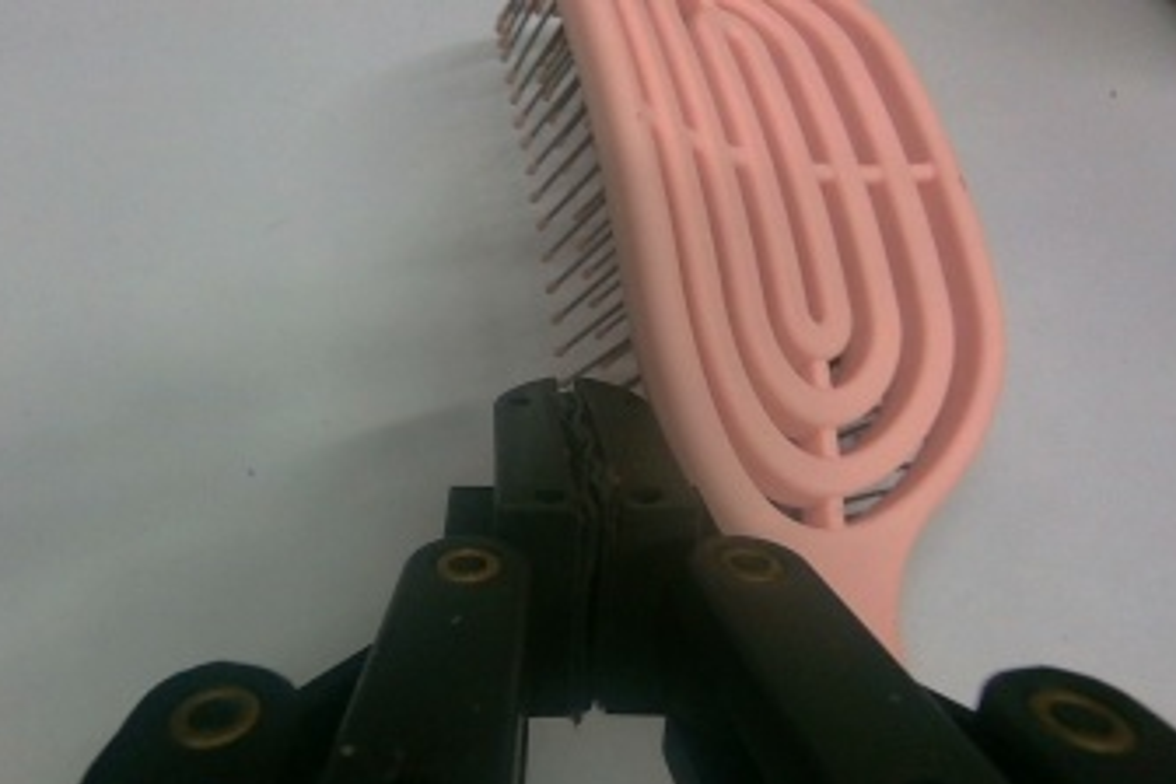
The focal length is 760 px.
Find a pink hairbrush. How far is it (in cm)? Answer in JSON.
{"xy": [775, 281], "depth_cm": 9.5}
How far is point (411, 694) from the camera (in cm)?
5.8
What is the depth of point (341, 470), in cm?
13.6
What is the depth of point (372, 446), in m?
0.138
